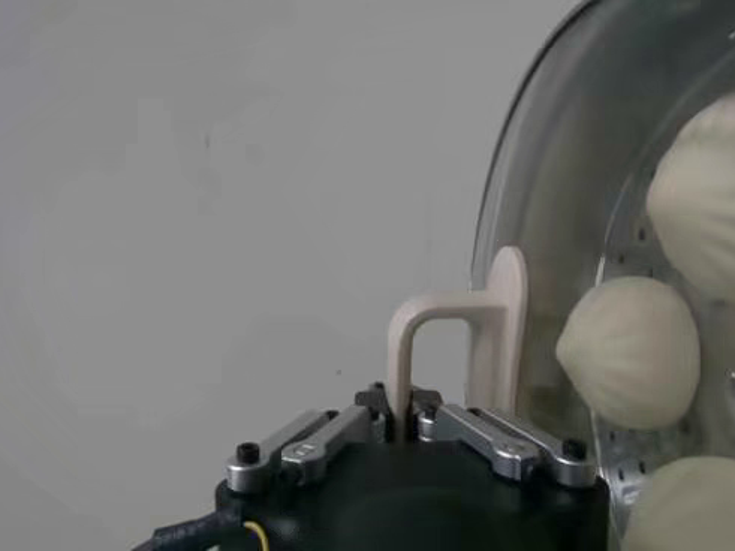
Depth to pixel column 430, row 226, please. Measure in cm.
48.8cm
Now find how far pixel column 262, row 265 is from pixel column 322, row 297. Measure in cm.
6.8cm
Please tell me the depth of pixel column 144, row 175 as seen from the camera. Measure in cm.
48.4cm
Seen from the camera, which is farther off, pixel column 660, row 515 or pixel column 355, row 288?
Pixel column 355, row 288
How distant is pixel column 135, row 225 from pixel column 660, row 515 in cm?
48.1cm
